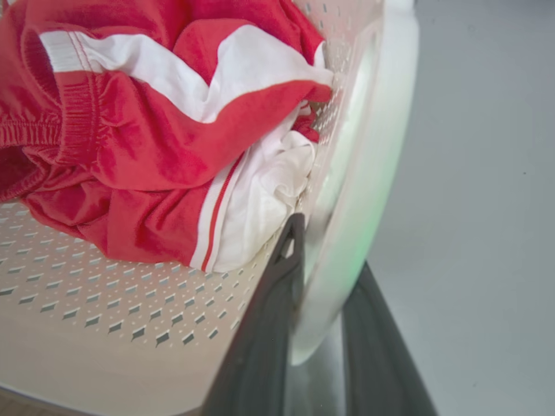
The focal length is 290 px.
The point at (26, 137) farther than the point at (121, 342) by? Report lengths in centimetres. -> 2.7
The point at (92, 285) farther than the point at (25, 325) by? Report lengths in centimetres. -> 2.9
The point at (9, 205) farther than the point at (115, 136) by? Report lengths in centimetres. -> 4.6
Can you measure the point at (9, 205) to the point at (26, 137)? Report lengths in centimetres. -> 7.0
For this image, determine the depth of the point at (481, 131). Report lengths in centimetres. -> 24.2
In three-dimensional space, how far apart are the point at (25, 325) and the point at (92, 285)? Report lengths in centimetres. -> 3.8
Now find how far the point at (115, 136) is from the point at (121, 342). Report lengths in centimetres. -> 12.1
